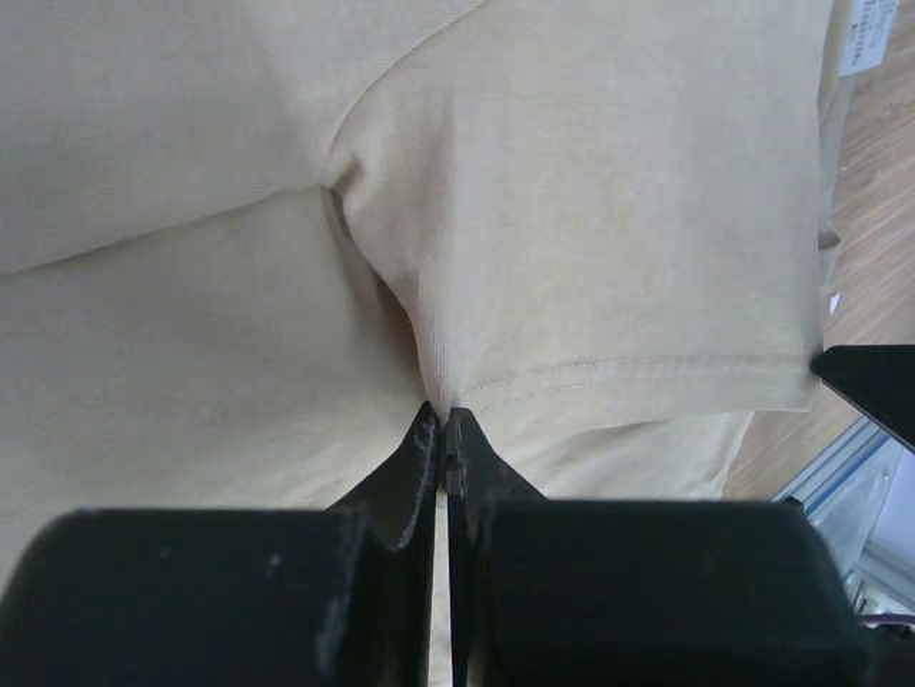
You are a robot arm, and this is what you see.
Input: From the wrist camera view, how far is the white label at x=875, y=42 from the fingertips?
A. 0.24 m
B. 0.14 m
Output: A
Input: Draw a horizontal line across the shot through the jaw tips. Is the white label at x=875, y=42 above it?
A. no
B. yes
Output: B
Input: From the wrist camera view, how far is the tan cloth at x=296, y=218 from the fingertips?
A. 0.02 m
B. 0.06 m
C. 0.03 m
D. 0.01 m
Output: B
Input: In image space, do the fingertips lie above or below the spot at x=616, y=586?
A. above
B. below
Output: A
